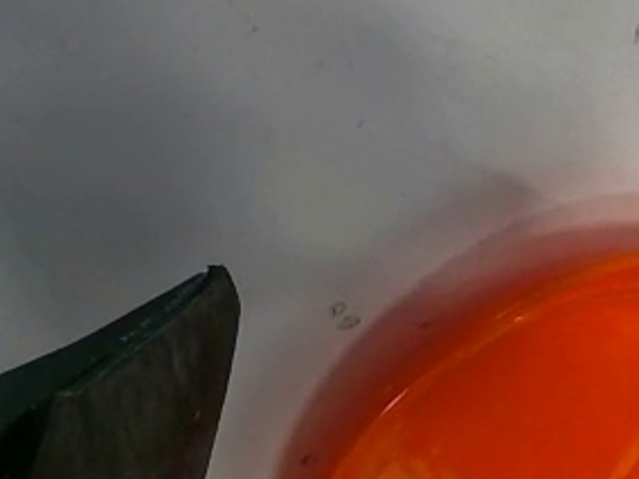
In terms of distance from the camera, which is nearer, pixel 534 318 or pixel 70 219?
pixel 70 219

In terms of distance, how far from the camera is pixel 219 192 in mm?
156

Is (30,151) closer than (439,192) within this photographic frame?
Yes

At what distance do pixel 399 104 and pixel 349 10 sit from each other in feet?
0.071

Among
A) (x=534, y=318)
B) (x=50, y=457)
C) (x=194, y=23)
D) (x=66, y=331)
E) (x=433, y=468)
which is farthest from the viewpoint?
(x=433, y=468)

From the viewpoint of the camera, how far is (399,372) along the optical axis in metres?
0.197

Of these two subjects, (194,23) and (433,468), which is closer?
(194,23)

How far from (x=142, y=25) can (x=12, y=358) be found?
0.063 metres

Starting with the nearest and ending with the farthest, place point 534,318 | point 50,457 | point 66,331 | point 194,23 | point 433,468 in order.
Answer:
point 50,457
point 194,23
point 66,331
point 534,318
point 433,468

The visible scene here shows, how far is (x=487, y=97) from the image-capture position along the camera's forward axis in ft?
0.541

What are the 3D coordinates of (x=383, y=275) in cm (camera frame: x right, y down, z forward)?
(1.3, 0.7, 18.1)

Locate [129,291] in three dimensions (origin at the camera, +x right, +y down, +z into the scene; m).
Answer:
(-0.032, 0.009, 0.161)

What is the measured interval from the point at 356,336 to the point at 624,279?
0.208ft

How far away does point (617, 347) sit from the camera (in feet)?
0.720

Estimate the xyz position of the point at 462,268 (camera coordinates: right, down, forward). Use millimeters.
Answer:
(31, 6, 188)

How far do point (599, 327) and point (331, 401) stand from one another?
6.9 cm

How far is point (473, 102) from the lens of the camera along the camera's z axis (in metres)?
0.164

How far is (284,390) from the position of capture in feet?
0.619

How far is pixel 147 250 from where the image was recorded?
15.8 cm

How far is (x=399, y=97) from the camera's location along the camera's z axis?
158 millimetres

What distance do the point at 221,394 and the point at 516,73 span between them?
79mm

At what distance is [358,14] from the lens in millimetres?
146

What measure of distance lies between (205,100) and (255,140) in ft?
0.038
